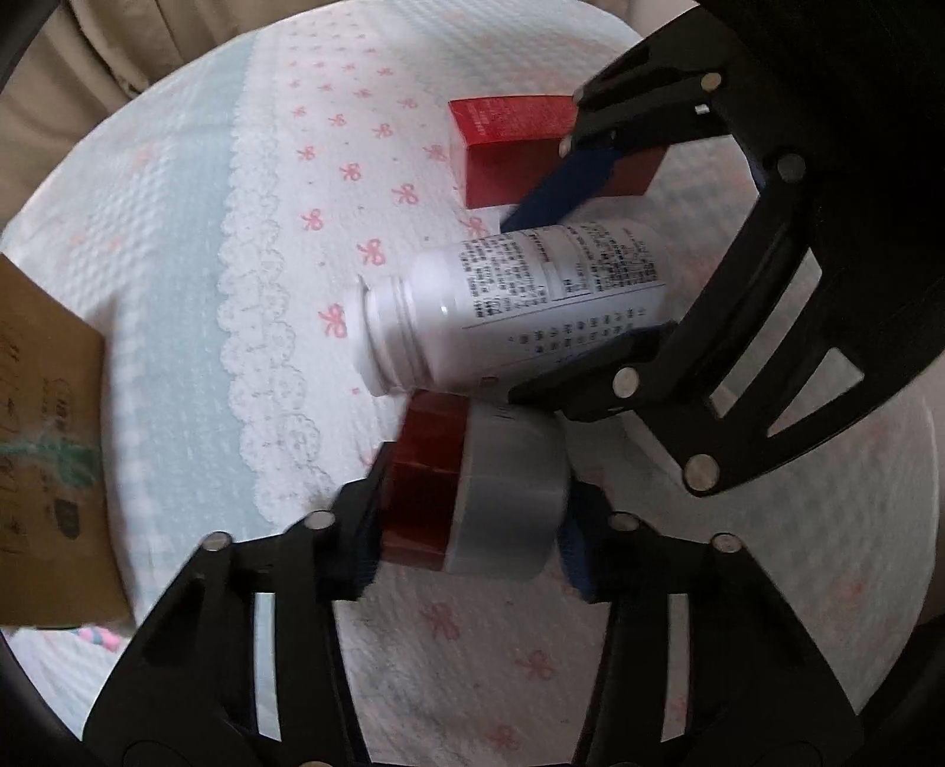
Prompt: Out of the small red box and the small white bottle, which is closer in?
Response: Weighing the small red box against the small white bottle for camera distance, the nearer is the small white bottle.

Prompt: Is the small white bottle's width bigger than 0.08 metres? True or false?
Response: false

